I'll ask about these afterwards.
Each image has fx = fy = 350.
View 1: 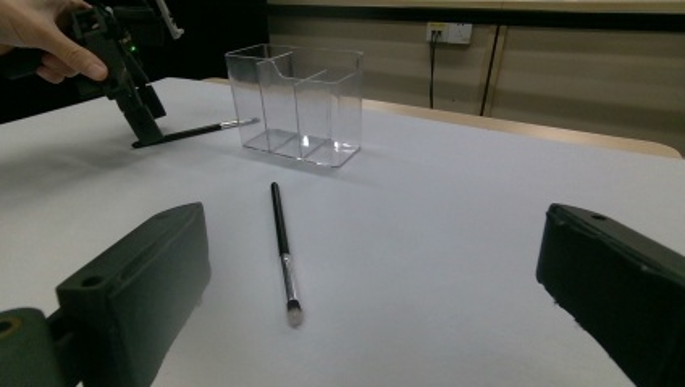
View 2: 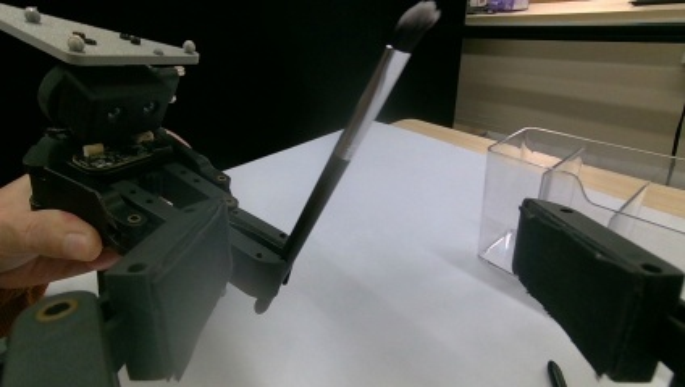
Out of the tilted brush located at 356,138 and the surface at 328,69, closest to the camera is the tilted brush located at 356,138.
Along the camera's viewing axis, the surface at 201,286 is 8 cm out.
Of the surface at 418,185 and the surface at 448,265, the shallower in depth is the surface at 448,265.
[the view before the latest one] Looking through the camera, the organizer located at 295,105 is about 33 cm away.
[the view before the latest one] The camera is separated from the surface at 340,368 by 17 cm.
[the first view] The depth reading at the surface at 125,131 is 45 cm.
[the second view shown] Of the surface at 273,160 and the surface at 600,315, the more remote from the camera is the surface at 273,160.
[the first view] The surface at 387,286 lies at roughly 22 cm from the camera.
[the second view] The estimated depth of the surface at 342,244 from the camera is 33 cm.
